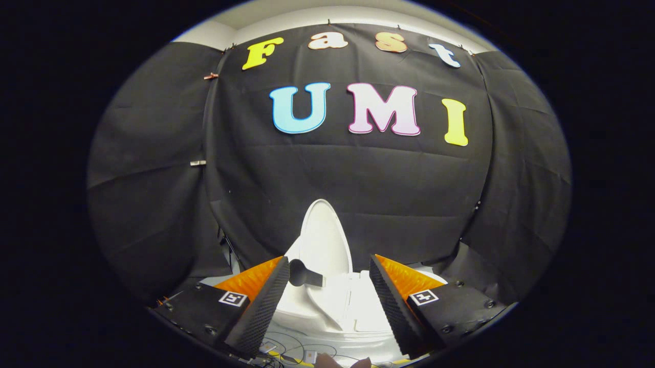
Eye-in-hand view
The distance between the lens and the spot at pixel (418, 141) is 73.7 cm.
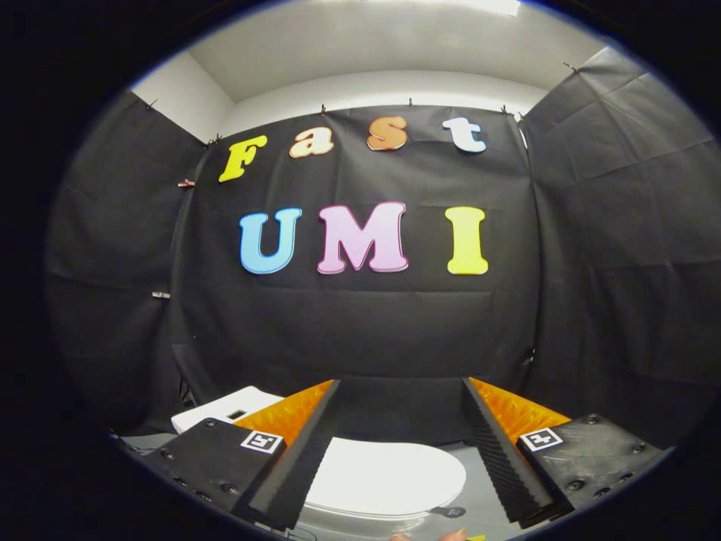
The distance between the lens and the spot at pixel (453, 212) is 90.0 cm.
